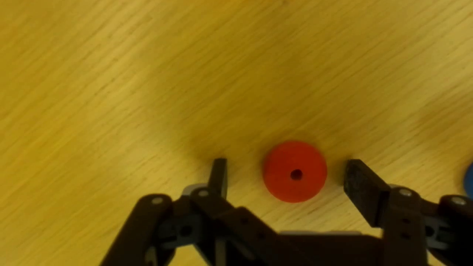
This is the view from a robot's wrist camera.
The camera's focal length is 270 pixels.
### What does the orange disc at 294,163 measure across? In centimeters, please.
3.6 centimeters

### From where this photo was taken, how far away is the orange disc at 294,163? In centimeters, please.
15.4 centimeters

